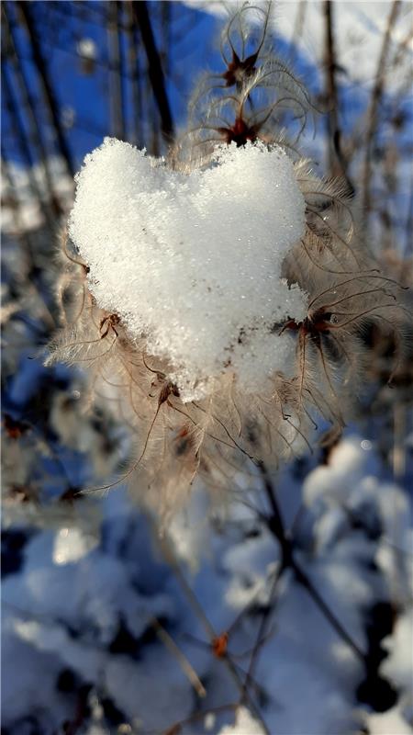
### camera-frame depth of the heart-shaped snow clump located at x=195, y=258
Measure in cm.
15.1 cm

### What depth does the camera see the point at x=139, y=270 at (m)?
0.150 m

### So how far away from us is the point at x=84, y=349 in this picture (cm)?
16.9 cm

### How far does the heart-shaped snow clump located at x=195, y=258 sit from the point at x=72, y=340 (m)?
0.039 m

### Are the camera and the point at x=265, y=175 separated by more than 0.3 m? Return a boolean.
False

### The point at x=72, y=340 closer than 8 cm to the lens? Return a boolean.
False

